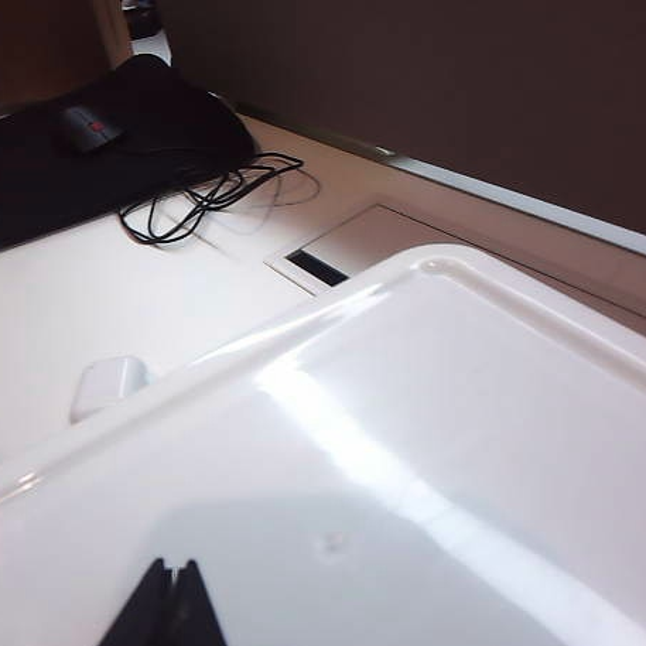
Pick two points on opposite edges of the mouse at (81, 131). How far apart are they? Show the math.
Physical span ≈ 4.7 cm
Edges: (69, 144), (99, 114)
Span in pixels = √((99 − 69)² + (144 − 114)²) = 42 px
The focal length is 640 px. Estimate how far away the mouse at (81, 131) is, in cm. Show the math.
Depth = focal length × physical span / span in pixels = 640 × 4.7 / 42 = 71.6 cm
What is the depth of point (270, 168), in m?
0.592
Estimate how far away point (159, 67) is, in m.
0.802
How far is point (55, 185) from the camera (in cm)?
63.5
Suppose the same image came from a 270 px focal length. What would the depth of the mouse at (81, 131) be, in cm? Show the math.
Depth = focal length × physical span / span in pixels = 270 × 4.7 / 42 = 30.2 cm
